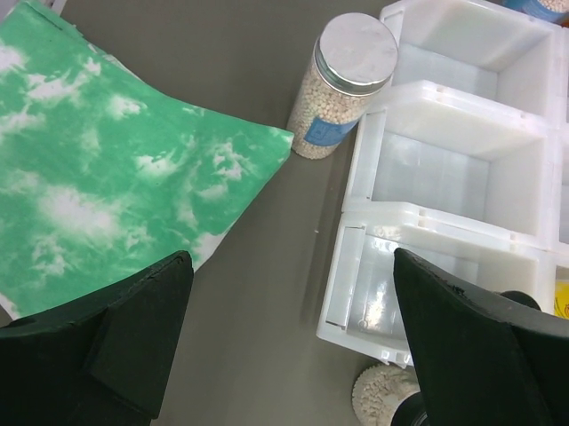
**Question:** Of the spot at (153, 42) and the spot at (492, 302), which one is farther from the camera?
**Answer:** spot at (153, 42)

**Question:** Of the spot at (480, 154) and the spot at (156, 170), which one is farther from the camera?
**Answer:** spot at (480, 154)

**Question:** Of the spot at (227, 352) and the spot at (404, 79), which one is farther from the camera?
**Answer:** spot at (404, 79)

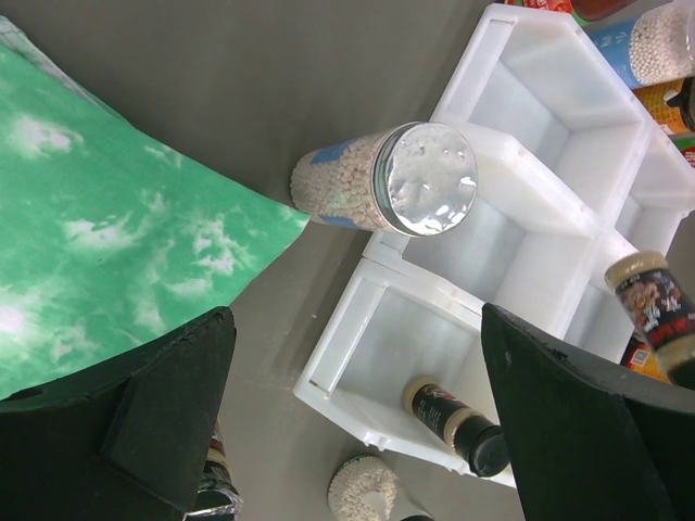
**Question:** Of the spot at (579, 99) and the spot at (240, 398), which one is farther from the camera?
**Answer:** spot at (579, 99)

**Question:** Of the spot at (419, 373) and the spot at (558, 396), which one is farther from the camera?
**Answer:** spot at (419, 373)

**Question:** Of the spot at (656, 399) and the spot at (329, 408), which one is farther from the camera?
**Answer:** spot at (329, 408)

